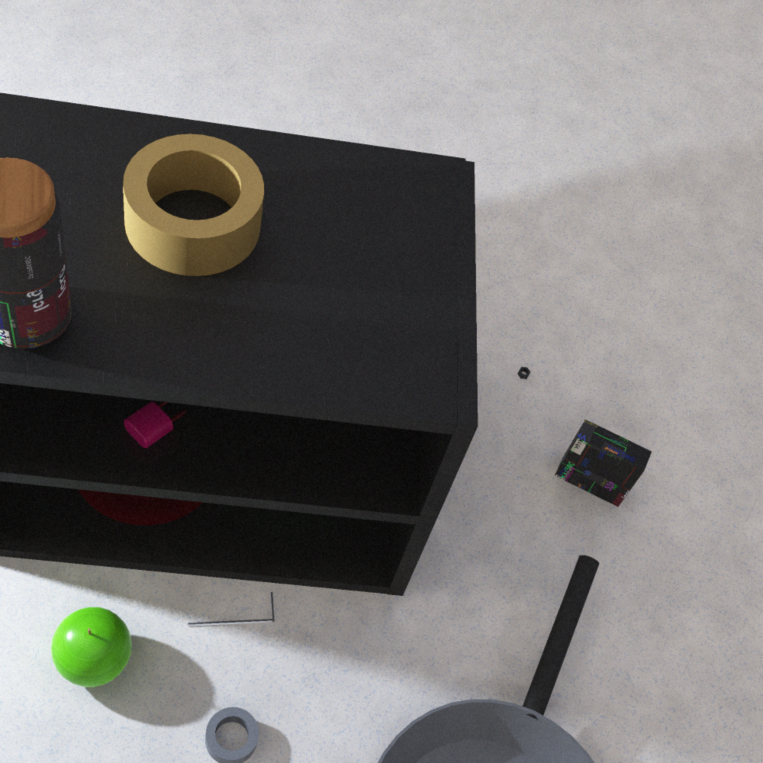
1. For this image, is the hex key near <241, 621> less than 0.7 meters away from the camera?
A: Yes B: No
B
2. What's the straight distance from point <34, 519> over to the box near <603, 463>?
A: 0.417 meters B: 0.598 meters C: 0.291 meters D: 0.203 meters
B
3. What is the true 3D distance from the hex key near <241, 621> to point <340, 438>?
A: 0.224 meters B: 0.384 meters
A
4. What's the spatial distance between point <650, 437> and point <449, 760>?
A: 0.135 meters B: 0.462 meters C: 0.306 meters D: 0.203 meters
B
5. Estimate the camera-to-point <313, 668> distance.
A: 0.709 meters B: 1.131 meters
B
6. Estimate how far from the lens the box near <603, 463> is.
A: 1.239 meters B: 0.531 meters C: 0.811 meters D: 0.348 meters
A
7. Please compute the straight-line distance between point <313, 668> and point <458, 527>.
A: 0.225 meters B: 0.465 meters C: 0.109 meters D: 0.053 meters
A
